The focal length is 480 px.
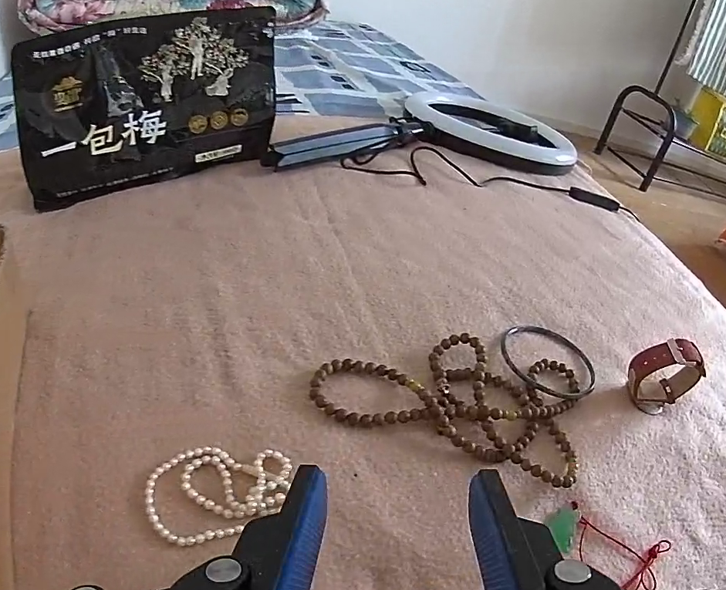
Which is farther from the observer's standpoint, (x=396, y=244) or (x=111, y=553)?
(x=396, y=244)

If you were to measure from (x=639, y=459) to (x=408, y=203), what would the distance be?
0.288 m

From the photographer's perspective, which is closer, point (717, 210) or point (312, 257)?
point (312, 257)

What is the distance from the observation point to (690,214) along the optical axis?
1.647m

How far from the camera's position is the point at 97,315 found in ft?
0.865

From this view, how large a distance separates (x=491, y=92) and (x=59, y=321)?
1.914 meters

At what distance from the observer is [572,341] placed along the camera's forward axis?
12.61 inches

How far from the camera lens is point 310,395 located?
0.798 feet

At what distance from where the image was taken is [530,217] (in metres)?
0.461

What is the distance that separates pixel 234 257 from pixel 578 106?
6.946ft

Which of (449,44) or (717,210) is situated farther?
(717,210)

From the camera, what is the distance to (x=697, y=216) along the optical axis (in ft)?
5.430

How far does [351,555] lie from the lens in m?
0.182

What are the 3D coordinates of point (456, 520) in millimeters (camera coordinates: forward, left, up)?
(202, -43, -105)

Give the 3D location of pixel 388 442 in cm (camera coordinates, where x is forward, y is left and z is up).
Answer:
(23.1, -1.2, -7.4)

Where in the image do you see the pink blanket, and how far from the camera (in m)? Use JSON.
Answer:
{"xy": [254, 275], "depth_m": 0.313}

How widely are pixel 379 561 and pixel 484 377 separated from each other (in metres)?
0.124

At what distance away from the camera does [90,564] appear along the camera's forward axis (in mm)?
155

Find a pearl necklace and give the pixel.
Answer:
(208, 491)
